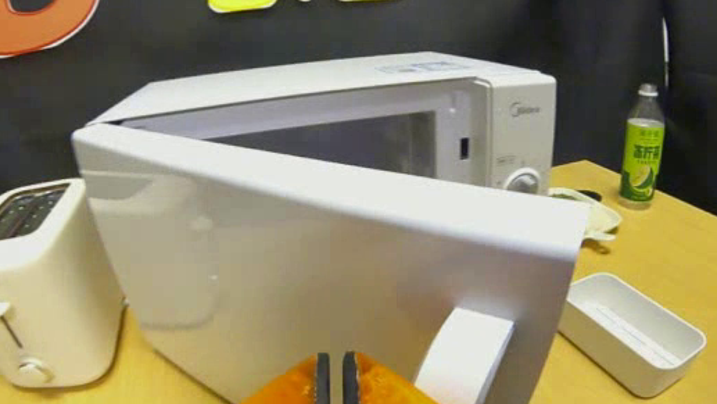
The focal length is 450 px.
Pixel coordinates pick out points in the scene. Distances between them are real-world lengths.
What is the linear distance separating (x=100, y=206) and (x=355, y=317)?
0.20m

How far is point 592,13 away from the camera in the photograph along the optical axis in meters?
0.80

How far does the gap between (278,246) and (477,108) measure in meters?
0.26

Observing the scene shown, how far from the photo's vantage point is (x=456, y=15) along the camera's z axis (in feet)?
2.47

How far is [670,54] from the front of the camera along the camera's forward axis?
2.722 ft

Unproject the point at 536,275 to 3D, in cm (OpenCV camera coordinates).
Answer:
(5.1, 2.5, 11.9)

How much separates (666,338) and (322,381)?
342 millimetres

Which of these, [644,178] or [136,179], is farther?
[644,178]

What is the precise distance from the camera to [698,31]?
713mm

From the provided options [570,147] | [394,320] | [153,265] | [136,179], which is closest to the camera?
[394,320]

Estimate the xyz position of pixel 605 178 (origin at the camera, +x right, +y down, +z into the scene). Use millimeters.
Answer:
(436, -40, 696)

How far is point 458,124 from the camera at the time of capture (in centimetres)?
37.7

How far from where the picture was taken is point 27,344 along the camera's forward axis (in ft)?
0.89

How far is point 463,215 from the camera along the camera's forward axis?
128 millimetres

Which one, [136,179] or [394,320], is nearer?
[394,320]

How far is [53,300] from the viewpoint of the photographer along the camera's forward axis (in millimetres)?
277

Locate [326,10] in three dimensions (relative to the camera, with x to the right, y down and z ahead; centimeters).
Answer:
(-5.3, -36.9, 68.9)

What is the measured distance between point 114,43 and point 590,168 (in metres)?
0.86

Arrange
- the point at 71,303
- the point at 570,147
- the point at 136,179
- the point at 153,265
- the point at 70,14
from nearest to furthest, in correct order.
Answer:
the point at 136,179, the point at 153,265, the point at 71,303, the point at 70,14, the point at 570,147

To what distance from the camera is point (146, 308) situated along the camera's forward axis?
297mm

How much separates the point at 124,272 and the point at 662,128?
25.98 inches

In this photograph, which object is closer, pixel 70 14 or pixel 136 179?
pixel 136 179

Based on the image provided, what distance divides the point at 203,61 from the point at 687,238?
0.78 metres
